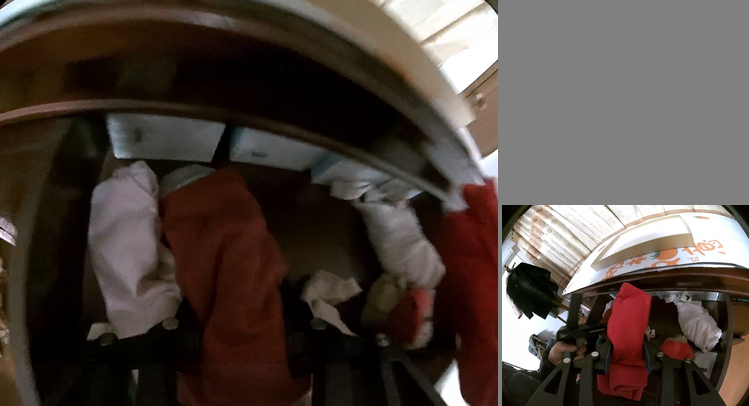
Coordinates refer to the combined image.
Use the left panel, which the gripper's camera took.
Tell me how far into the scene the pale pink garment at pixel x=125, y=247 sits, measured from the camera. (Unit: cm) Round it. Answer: The depth of the pale pink garment at pixel x=125, y=247 is 11cm.
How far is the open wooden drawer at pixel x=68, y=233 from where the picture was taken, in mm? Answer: In camera coordinates, the open wooden drawer at pixel x=68, y=233 has a depth of 119mm.
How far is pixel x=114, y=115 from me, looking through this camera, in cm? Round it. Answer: The z-distance from the camera to pixel x=114, y=115 is 13cm.
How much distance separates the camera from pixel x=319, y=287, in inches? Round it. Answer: The z-distance from the camera to pixel x=319, y=287 is 7in.
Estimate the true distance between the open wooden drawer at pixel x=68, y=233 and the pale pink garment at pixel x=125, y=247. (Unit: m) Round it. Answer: The open wooden drawer at pixel x=68, y=233 and the pale pink garment at pixel x=125, y=247 are 0.06m apart.
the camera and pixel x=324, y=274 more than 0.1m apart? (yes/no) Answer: yes
